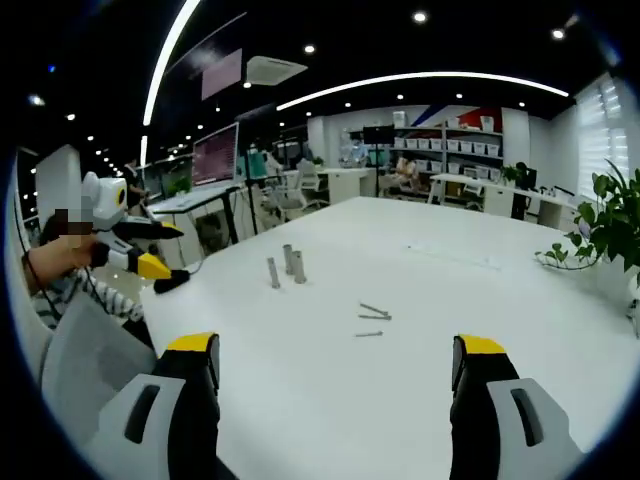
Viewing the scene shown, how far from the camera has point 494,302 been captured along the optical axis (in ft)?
0.98

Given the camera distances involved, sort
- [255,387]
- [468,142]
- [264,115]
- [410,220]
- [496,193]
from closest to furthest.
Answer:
[255,387] → [410,220] → [264,115] → [496,193] → [468,142]

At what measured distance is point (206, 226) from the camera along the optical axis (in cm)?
233.5

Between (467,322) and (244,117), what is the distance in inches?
90.10

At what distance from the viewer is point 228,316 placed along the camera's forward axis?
1.091 ft

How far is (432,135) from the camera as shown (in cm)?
433.0

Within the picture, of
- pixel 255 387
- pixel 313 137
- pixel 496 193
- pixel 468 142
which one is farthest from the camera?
pixel 313 137

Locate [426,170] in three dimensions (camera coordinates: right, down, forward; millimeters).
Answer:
(2403, -1852, 4687)

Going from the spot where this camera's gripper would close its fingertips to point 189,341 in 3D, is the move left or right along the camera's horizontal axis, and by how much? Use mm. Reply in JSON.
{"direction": "left", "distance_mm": 75}

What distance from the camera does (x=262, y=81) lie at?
2.74 m

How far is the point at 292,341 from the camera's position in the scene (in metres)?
0.28

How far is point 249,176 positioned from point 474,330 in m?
2.06

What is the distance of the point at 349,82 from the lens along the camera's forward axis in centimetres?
361.3

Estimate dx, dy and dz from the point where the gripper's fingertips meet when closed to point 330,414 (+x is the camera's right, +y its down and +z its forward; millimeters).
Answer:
(-4, 121, 49)

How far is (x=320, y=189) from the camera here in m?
4.04

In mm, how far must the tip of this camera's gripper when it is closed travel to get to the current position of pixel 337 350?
161

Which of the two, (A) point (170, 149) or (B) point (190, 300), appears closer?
(B) point (190, 300)

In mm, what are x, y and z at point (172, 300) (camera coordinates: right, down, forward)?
(-353, 125, 366)

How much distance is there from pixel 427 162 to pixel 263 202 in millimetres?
4097

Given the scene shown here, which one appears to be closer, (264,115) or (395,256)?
(395,256)

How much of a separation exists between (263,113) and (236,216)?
1116 mm

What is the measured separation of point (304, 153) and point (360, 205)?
561.3 cm

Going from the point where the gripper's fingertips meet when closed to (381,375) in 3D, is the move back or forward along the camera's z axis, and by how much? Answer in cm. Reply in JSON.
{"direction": "forward", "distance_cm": 9.2}

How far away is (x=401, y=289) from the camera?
383 millimetres

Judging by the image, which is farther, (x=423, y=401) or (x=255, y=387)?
(x=255, y=387)

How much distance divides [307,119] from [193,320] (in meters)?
6.96

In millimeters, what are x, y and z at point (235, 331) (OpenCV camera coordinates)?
(-154, 141, 299)
